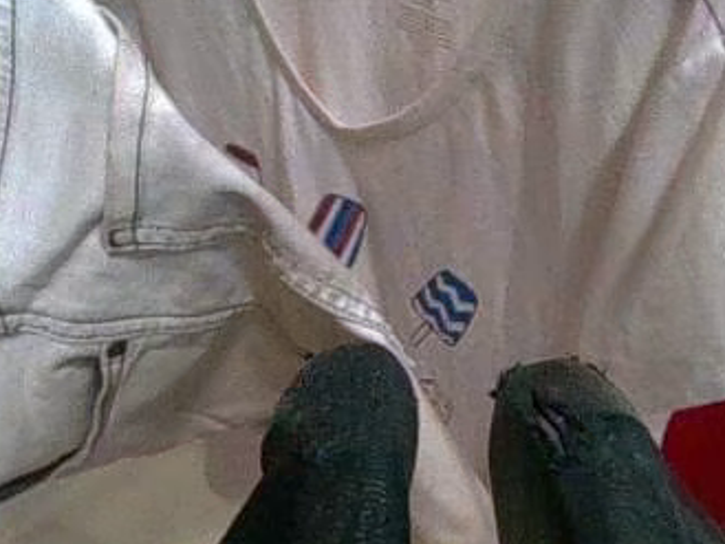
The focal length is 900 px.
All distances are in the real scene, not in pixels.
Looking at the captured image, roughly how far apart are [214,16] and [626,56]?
0.21 meters

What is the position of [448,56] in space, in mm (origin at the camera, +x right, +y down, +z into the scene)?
(38, -95, 400)

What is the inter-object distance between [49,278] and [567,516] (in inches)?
10.33

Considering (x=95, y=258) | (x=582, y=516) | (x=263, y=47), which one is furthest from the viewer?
(x=263, y=47)

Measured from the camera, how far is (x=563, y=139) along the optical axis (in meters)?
0.37

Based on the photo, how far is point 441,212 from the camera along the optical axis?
0.43 metres

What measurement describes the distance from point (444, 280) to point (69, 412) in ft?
0.66

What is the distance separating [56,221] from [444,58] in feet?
0.62

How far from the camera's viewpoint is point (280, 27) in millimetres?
444

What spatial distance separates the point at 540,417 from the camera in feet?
0.26

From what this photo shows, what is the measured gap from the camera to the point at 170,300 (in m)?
0.33

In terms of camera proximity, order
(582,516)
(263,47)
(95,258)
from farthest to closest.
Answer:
(263,47), (95,258), (582,516)

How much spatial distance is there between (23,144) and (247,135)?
0.655 ft

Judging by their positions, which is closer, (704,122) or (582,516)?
(582,516)

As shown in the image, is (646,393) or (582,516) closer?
(582,516)

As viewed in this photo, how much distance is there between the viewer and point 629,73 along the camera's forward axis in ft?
1.11

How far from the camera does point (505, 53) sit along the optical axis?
370 mm

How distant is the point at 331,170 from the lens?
1.541 feet

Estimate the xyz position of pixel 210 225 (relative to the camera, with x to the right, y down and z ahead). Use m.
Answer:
(-0.053, -0.016, 0.319)

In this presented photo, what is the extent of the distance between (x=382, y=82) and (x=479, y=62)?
6.4cm

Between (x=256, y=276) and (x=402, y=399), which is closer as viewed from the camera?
(x=402, y=399)

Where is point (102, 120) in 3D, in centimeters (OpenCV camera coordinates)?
(-8.5, -4.9, 29.7)

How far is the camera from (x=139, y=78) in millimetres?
297
